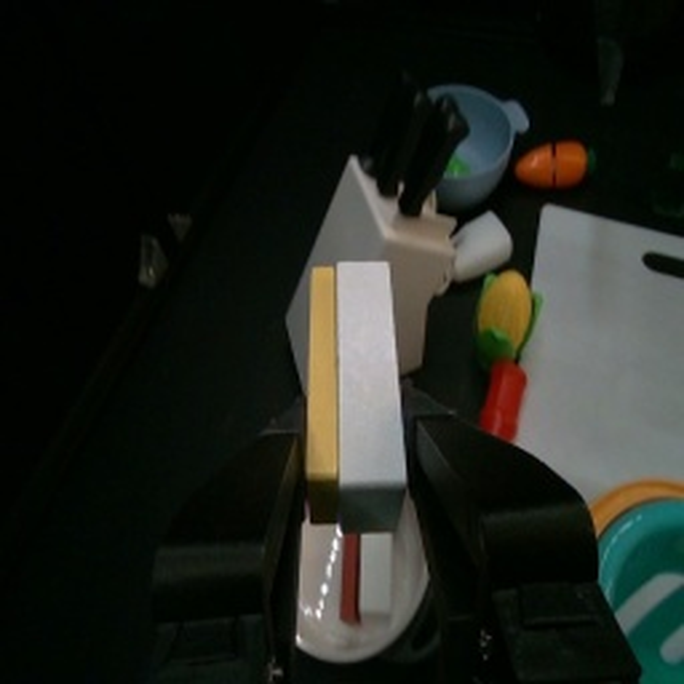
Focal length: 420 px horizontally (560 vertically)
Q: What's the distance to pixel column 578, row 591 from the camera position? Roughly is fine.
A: 7 cm.
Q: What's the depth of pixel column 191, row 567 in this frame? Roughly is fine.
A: 7 cm.
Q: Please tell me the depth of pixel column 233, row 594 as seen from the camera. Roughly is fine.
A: 7 cm.
